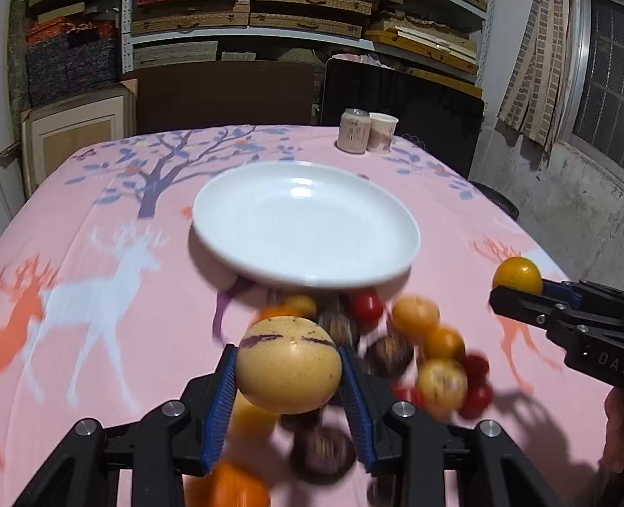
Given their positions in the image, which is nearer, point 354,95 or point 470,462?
point 470,462

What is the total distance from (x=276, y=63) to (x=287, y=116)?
0.276 m

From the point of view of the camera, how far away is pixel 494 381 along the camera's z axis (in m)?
0.221

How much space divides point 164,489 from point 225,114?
1.436 metres

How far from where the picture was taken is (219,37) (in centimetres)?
107.1

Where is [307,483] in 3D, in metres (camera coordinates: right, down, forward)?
(0.001, 0.141, 0.144)

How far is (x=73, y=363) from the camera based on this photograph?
168 mm

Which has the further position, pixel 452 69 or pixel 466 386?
pixel 452 69

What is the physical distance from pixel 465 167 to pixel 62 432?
2031 millimetres

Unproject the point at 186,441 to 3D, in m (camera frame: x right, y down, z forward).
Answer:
(-0.030, 0.045, 0.057)

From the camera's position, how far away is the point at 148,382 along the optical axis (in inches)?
6.99

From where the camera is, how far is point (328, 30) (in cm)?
113.4

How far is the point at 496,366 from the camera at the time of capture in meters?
0.235

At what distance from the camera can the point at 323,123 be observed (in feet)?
4.378

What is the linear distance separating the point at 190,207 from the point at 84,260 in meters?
0.154

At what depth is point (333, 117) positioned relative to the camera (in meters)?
1.322

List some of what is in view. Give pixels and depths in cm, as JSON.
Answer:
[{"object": "empty white plate", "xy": [305, 223], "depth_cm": 35.7}]

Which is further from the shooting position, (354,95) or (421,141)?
(421,141)
